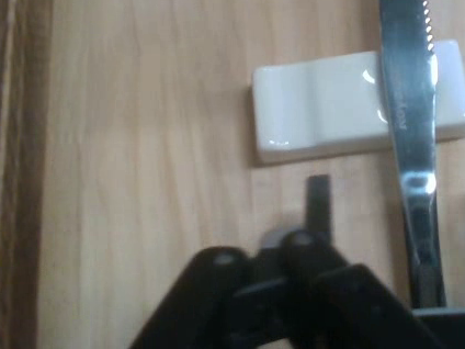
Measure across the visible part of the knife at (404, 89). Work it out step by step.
Physical span ≈ 1.7 cm
Endpoints: (384, 91), (434, 88)
Span in the image = √((434 − 384)² + (91 − 88)²) = 50 px
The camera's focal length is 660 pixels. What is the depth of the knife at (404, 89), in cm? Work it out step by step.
Depth = focal length × physical span ÷ span in the image = 660 × 1.7 ÷ 50 = 22.4 cm
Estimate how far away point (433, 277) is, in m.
0.207
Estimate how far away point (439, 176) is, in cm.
23.0
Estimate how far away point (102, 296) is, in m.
0.230
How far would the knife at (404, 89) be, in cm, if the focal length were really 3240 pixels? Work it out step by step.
Depth = focal length × physical span ÷ span in the image = 3240 × 1.7 ÷ 50 = 110.2 cm
